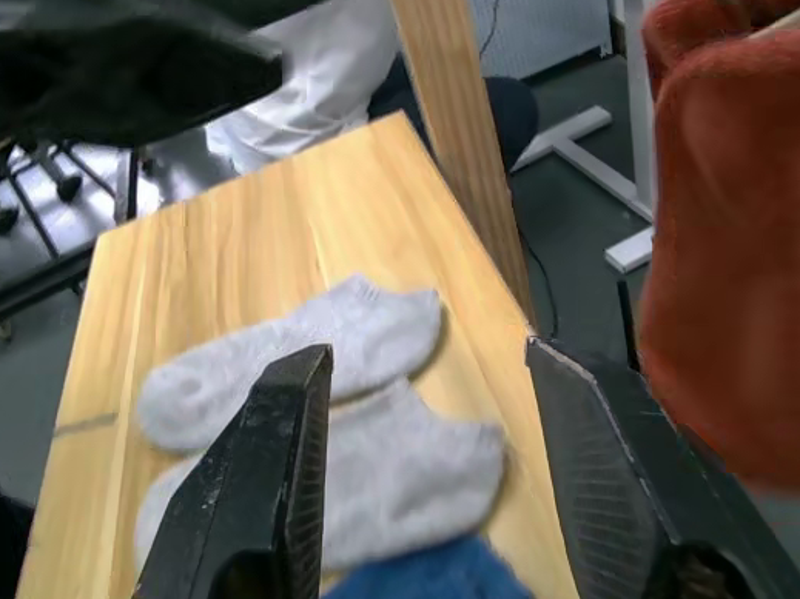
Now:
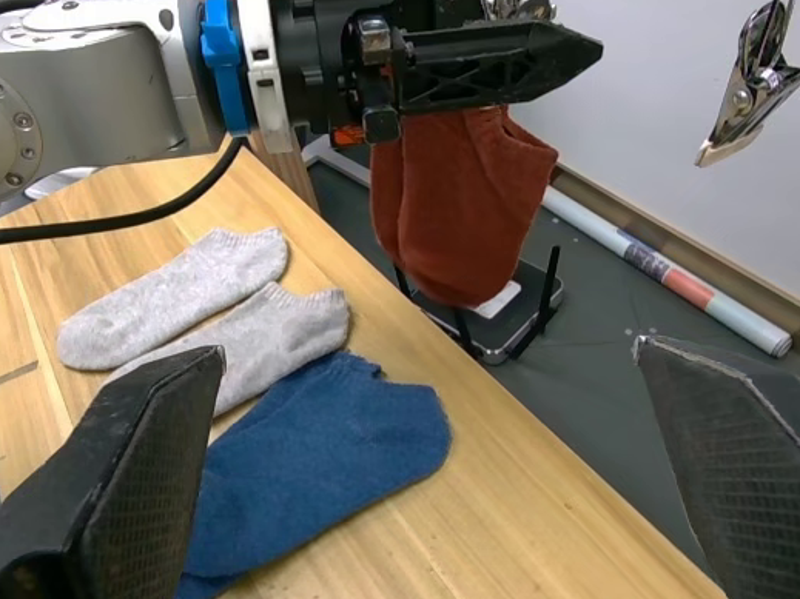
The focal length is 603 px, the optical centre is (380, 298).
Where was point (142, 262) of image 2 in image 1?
[264, 303]
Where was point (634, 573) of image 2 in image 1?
out of view
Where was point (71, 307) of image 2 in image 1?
[173, 347]
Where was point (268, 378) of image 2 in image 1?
[355, 553]
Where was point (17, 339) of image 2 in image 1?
[110, 375]
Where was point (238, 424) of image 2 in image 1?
out of view
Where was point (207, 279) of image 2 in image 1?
hidden
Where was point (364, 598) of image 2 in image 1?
out of view
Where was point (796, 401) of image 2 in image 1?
on the gripper
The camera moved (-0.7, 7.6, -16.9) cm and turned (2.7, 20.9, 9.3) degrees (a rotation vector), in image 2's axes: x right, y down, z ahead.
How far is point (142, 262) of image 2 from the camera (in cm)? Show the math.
Same point in image 1: (264, 303)
Lens distortion: small
Without the rotation = (264, 303) rotated by (-2.7, -20.9, -9.3) degrees = (12, 376)
Shift in x = 12 - 142 = -130 px
Pixels from centre = 12 - 380 = -368 px
Depth = (focal length * move right - pixels from centre * move ahead) / shift = (603 * (-0.7) - (-368) * (-16.9)) / (-130) = (-422.1 - 6219.2) / (-130) = -6641.3 / (-130) = 51.1 cm
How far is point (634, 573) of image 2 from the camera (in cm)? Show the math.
Same point in image 1: out of view, so can't triangulate
Estimated depth ≈ 29.9 cm
